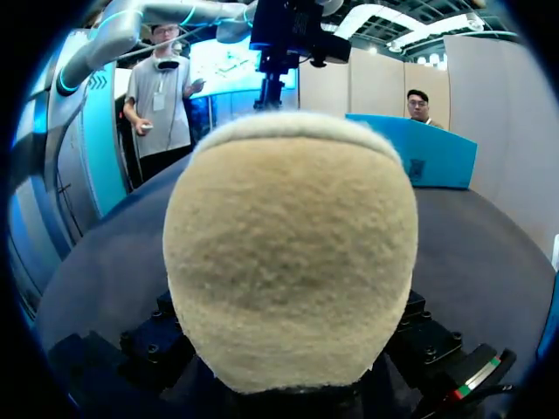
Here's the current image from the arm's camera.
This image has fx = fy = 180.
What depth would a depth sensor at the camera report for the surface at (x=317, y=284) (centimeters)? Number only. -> 4.2
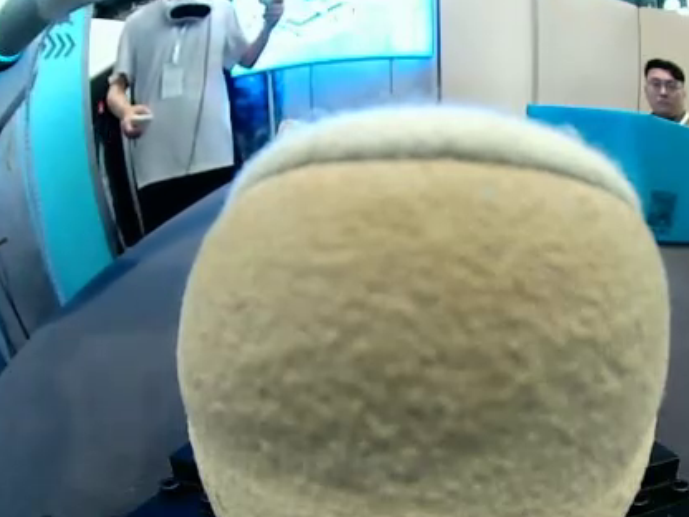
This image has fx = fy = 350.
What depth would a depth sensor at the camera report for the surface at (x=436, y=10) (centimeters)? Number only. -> 146.5
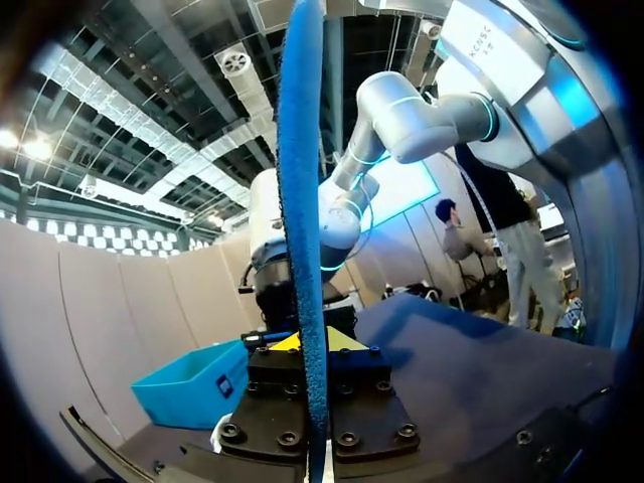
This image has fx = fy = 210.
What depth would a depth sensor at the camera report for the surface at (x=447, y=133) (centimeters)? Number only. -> 29.8
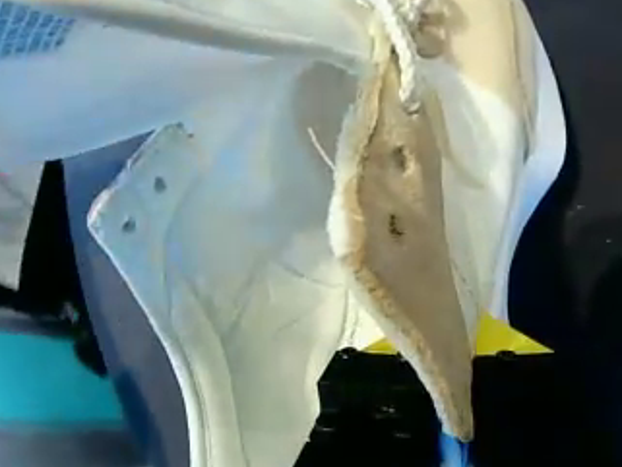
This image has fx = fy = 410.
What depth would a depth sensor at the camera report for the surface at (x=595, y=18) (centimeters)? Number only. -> 14.7
